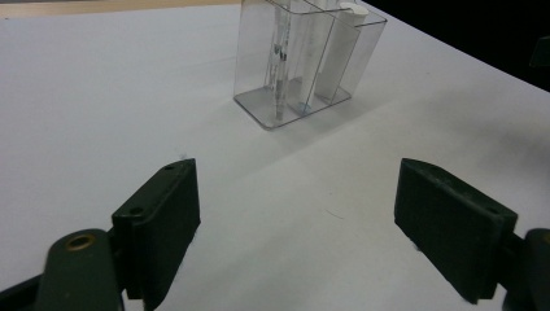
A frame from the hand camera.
- the organizer at [305, 58] depth estimate (m): 0.213
- further back: the point at [279, 22] or the point at [436, 127]: point at [436, 127]
- the point at [167, 185] distance to camera (m): 0.079
- depth to the point at [311, 228] (m): 0.191
- estimated depth of the point at [367, 14] (m): 0.264
- the point at [238, 134] distance to camera (m): 0.242
- the point at [208, 158] depth estimate (m): 0.217
- range the point at [167, 185] to the organizer at [305, 58] (m): 0.166
